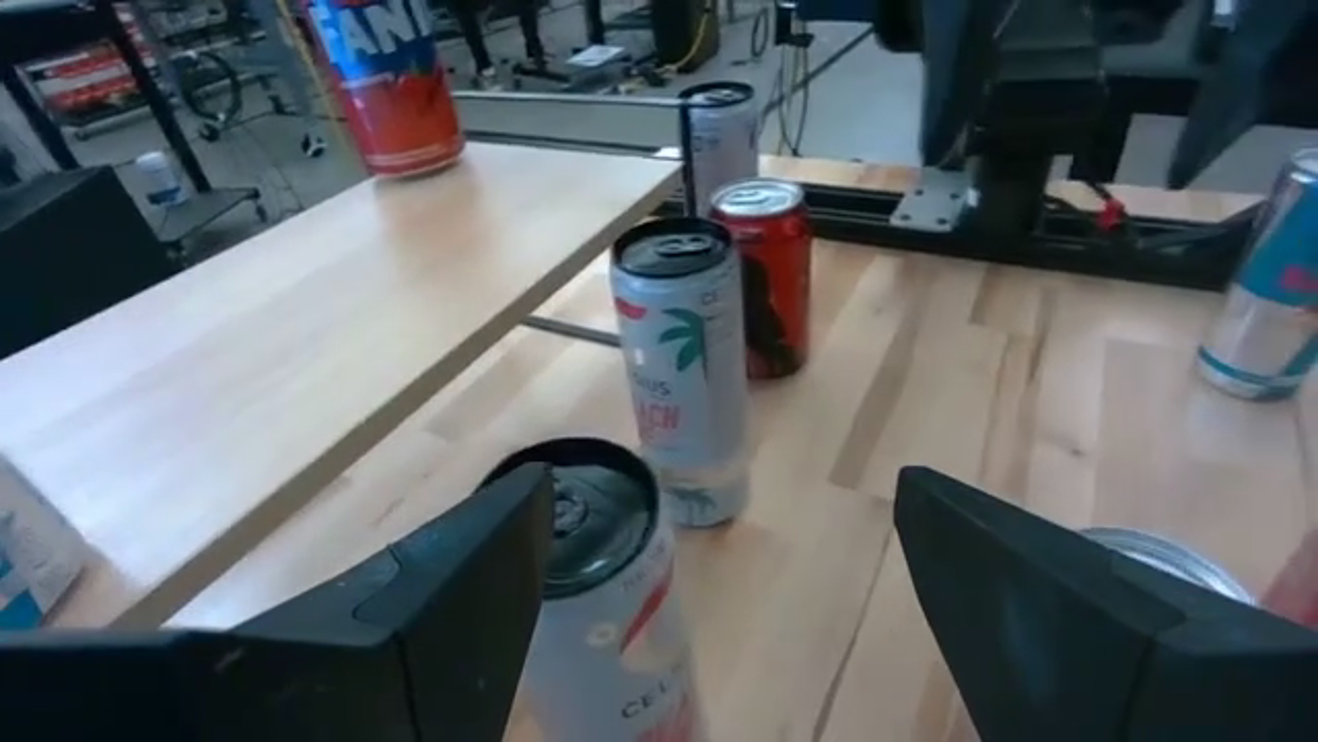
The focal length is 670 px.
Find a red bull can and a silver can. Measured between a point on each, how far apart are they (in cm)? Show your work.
Red bull can: pixel (1261, 347), depth ≈ 37.3 cm
Silver can: pixel (674, 275), depth ≈ 26.9 cm
Gap across the image ≈ 33.5 cm
Depth gap = 37.3 - 26.9 = 10.4 cm
Straight-line distance = √(gap across the image² + depth gap²) = √(33.5² + 10.4²) = 35.1 cm
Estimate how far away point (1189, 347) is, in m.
0.433
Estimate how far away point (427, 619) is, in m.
0.062
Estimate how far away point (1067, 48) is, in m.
0.442
